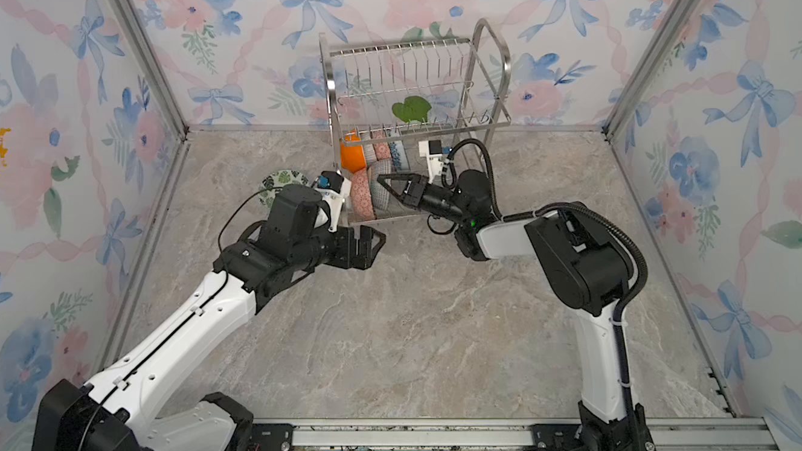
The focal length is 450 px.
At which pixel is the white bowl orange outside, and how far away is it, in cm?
(354, 160), 100.9 cm
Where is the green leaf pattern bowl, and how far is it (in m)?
(270, 183), 1.060 m
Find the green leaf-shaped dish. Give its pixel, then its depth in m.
(413, 108), 0.882 m
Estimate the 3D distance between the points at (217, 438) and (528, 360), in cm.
56.0
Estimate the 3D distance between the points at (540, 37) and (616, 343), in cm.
71.5
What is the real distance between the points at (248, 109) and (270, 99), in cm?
7.4
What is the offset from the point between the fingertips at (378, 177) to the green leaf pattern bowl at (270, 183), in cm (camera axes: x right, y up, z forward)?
-25.3, -1.4, 13.3
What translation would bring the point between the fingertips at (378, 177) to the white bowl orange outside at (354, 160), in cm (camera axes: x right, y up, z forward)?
-5.4, 3.7, 8.2
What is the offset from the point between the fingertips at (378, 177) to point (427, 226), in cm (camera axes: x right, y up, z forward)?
9.6, -9.5, -3.5
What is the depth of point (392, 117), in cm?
87.5
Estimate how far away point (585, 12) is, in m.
1.01
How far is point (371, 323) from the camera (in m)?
0.89
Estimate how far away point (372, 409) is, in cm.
79.9
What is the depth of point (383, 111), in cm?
88.2
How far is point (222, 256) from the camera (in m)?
0.56
